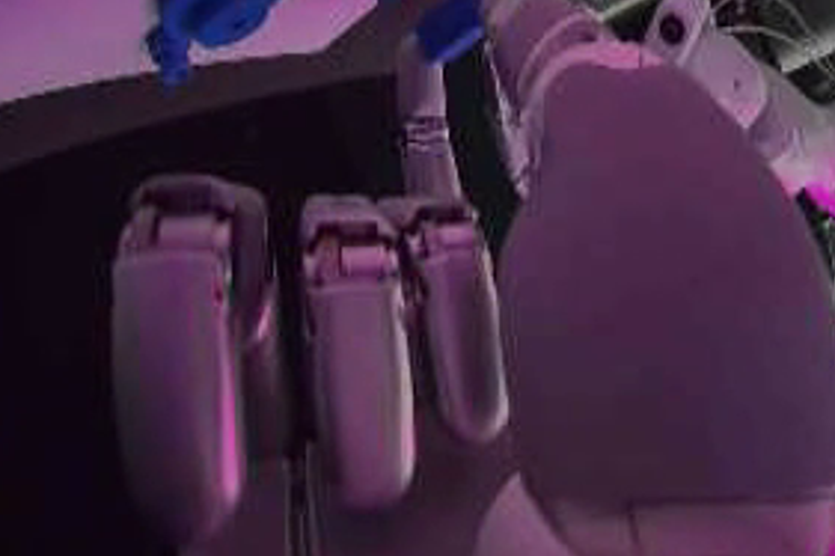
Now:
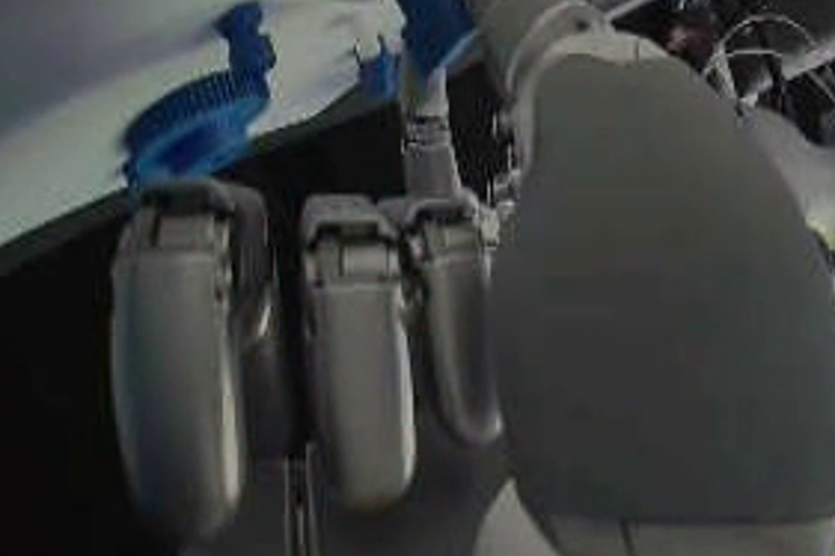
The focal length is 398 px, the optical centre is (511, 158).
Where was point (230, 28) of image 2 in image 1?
out of view
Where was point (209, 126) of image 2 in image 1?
out of view
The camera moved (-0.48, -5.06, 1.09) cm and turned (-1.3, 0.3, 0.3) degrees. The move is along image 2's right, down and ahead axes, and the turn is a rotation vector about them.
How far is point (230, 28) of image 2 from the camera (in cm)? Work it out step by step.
Same point in image 1: out of view, so can't triangulate
Estimated depth ≈ 9.5 cm
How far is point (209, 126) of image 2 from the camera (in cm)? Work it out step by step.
Same point in image 1: out of view, so can't triangulate
Estimated depth ≈ 12.4 cm
